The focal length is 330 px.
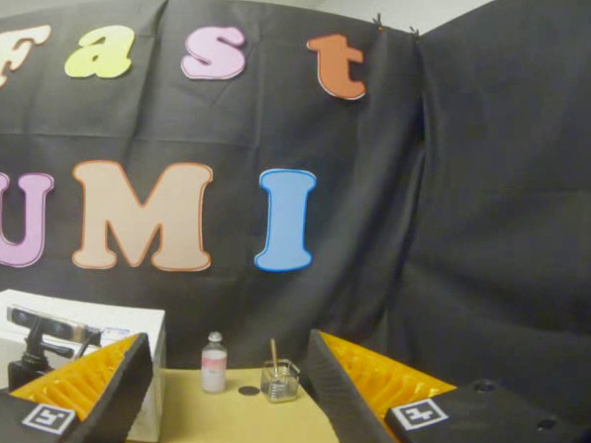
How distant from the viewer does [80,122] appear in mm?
664

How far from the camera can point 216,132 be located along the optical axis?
31.18 inches

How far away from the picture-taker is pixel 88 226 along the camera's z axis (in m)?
0.67

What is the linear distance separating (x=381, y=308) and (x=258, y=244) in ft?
1.62

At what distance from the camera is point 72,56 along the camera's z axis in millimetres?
643

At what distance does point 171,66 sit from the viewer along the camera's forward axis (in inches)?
29.72

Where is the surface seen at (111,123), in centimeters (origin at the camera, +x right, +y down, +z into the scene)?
(-47.7, -29.6, 69.4)

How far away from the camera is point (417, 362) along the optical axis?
852 mm

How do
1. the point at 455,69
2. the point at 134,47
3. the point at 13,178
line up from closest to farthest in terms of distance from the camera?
the point at 13,178
the point at 134,47
the point at 455,69

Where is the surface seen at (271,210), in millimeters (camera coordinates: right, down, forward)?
(-63, -34, 843)

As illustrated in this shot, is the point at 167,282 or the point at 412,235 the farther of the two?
the point at 412,235

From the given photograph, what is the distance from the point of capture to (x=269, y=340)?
0.86 m

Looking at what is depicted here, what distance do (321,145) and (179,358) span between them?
795 mm

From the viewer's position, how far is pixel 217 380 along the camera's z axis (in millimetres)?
675

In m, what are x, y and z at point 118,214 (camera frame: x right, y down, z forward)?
(-0.440, -0.017, 0.702)

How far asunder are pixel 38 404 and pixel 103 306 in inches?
27.34

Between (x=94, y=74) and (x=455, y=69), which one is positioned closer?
(x=94, y=74)

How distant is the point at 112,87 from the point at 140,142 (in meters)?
0.22

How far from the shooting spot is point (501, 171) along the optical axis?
28.10 inches

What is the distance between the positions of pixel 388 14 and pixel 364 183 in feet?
3.24

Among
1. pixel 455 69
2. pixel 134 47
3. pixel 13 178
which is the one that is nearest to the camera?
pixel 13 178

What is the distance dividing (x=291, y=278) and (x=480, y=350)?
0.59 m
